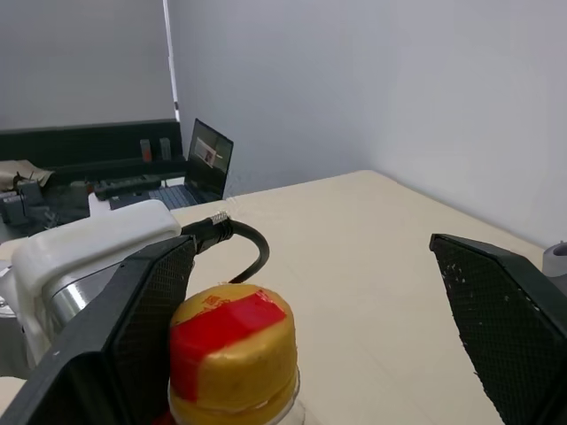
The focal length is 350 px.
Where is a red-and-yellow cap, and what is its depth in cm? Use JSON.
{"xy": [232, 346], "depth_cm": 7.1}
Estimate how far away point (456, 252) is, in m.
0.090
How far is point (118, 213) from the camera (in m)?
0.125
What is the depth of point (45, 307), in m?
0.109
